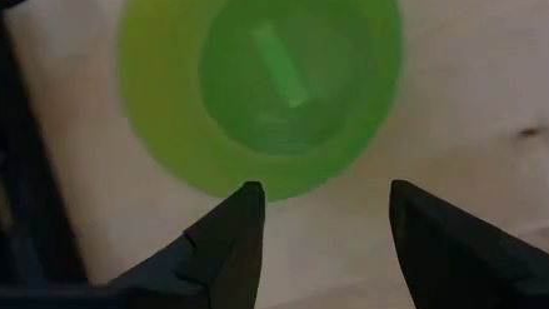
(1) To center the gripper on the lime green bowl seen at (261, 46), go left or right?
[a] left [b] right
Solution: a
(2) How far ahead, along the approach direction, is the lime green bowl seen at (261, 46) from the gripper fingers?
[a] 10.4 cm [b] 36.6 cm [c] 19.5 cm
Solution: a
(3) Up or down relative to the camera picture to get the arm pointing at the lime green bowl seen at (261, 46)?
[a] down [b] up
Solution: b
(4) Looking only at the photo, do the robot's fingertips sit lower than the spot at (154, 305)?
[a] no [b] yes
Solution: a
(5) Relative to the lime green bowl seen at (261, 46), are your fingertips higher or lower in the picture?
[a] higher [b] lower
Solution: b
